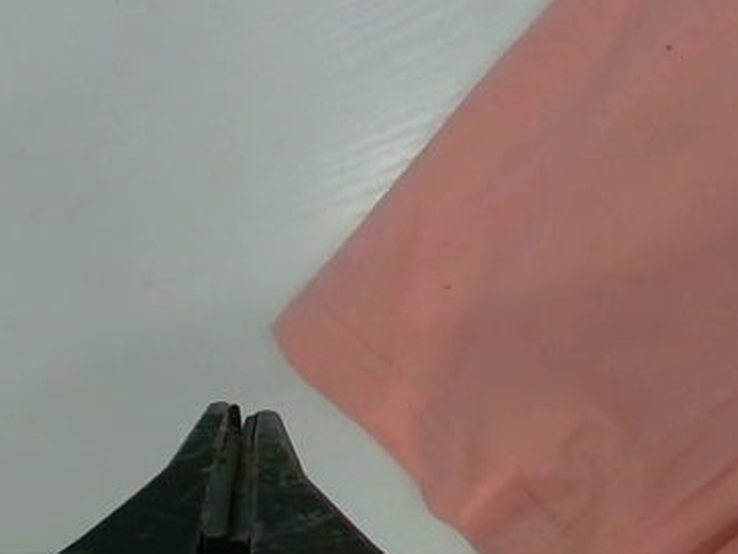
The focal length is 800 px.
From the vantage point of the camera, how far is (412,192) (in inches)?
10.16

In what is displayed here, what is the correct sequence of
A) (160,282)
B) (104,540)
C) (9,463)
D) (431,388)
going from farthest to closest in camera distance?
1. (9,463)
2. (160,282)
3. (431,388)
4. (104,540)

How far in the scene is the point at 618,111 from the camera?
0.777 feet

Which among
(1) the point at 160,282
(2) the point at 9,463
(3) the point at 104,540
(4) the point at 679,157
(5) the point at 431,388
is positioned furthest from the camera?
(2) the point at 9,463

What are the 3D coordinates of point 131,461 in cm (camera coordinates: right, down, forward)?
(-9.5, 7.4, 30.6)

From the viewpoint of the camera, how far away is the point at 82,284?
303 mm

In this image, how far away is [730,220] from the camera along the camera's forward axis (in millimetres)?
231

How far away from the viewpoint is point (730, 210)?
0.231 metres

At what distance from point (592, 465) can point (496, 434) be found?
0.099ft

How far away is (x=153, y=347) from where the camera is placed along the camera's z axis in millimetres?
296

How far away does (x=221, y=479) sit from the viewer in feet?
0.332

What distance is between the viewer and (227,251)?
28.2cm

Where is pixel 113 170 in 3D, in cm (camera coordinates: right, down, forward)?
(-9.6, -4.0, 29.2)

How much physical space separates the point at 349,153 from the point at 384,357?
6.8cm

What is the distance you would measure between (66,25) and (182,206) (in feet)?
0.267

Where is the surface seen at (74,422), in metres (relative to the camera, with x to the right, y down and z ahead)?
(-0.121, 0.060, 0.313)

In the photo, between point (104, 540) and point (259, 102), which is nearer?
point (104, 540)

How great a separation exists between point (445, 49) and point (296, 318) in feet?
0.326

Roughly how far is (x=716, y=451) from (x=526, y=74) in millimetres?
123

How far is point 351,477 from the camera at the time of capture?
0.278 metres

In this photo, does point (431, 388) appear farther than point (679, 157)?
Yes

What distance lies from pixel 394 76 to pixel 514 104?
0.038m

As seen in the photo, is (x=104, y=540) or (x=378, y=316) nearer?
(x=104, y=540)
